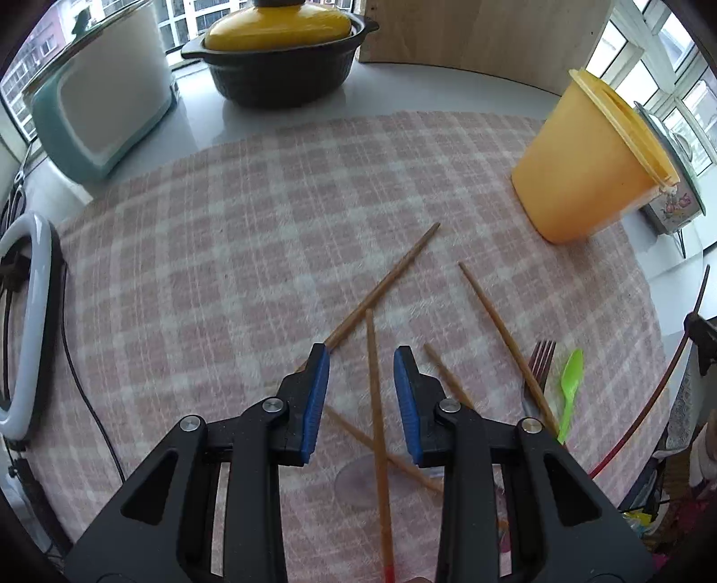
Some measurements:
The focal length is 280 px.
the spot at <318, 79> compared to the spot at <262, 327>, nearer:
spot at <262, 327>
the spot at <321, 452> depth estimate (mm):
140
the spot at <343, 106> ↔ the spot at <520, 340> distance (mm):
266
